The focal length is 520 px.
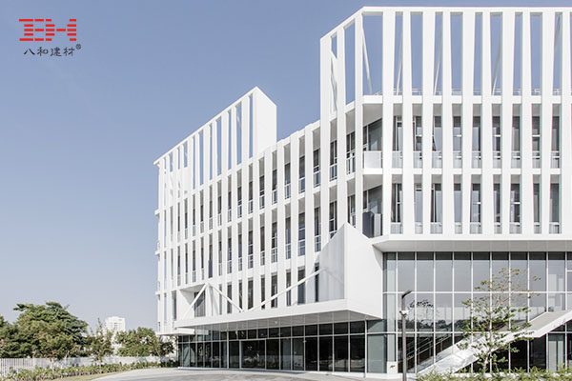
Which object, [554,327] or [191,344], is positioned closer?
[554,327]

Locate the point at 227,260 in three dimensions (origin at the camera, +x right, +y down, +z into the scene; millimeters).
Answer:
(-4493, 5369, 40219)

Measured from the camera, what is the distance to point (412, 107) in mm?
29672

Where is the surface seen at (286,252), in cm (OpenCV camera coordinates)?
(3, 418, 3512)

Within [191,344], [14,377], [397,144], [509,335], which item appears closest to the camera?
[509,335]

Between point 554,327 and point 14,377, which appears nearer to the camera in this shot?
point 554,327

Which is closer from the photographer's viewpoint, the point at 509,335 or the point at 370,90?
the point at 509,335

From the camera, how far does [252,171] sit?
40125 mm

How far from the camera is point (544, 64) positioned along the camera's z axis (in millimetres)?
28500

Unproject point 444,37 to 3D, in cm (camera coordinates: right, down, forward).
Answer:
(889, -857, 2941)

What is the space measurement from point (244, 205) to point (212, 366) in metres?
13.1

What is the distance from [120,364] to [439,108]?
124 feet

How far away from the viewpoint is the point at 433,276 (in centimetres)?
2880

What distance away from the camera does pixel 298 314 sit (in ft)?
93.7

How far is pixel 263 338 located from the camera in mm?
36344

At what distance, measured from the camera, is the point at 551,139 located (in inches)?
1122

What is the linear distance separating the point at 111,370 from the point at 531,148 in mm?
38617

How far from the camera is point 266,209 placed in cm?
3700

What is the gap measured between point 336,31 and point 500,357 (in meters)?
21.2

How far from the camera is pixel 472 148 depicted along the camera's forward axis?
29.2m

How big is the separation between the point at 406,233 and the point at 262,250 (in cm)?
1282

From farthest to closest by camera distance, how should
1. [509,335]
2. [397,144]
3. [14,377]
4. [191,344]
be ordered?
[191,344] → [14,377] → [397,144] → [509,335]

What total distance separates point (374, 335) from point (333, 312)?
10.8 feet
